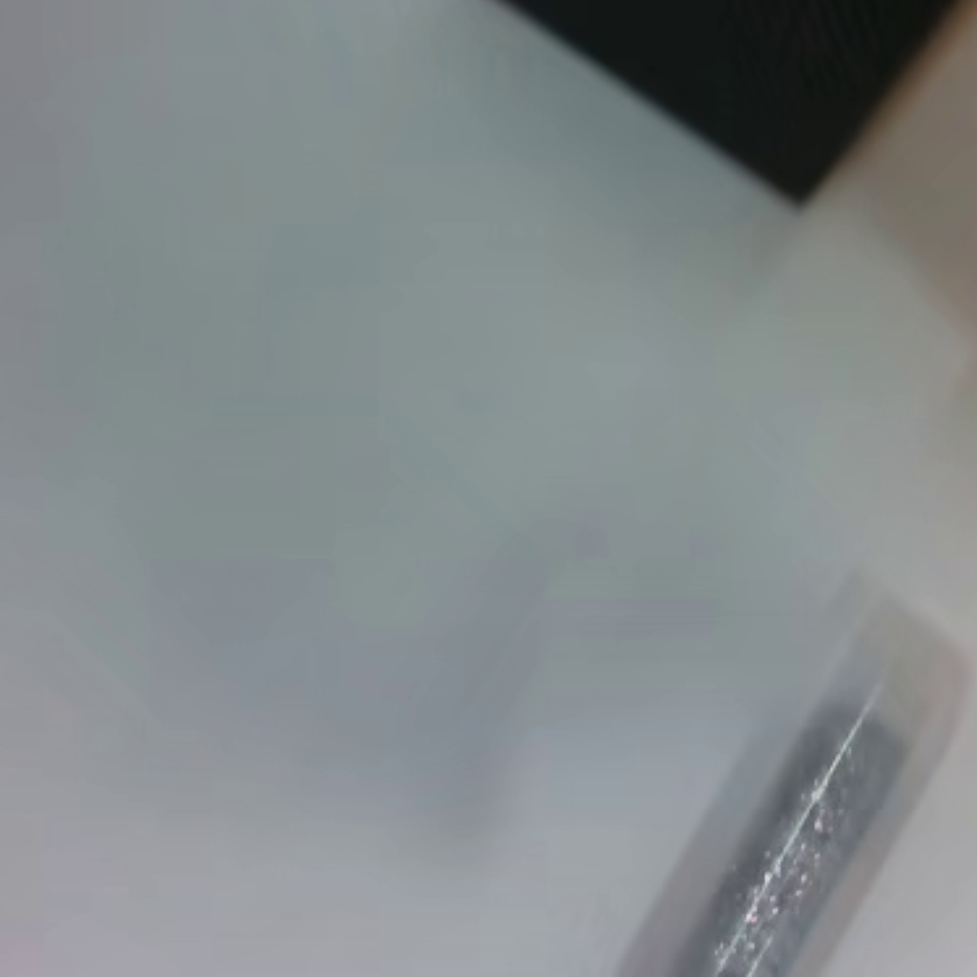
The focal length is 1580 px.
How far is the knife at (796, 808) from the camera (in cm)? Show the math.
True size ≈ 2.6 cm
Edge pixels: (735, 773), (882, 858)
Size in the image = √((882 − 735)² + (858 − 773)²) = 170 px
Distance = focal length × true size / size in the image = 1580 × 2.6 / 170 = 24.2 cm
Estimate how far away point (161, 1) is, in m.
0.268
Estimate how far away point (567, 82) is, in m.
0.268
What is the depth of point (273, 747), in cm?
24.5
